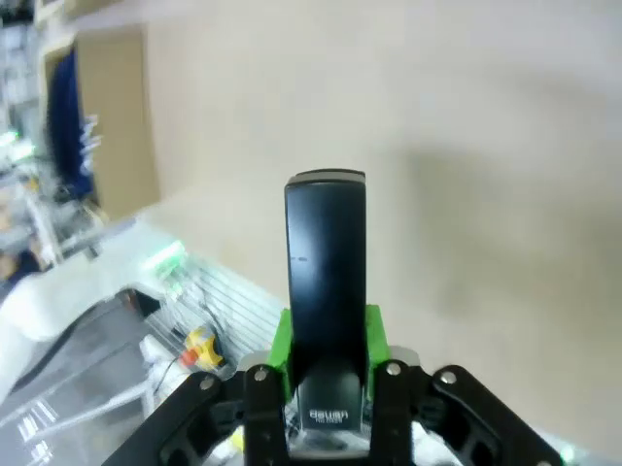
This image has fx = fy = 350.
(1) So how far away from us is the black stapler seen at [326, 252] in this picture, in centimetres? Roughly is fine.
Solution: 12 centimetres
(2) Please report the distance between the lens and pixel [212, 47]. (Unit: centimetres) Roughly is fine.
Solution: 28 centimetres
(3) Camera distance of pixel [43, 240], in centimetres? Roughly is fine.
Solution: 201 centimetres
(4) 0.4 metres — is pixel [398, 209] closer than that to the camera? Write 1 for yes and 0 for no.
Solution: 1
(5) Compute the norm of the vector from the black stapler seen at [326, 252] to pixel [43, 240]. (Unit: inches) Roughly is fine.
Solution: 107 inches
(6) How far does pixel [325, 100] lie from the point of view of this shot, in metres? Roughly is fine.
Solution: 0.24 metres
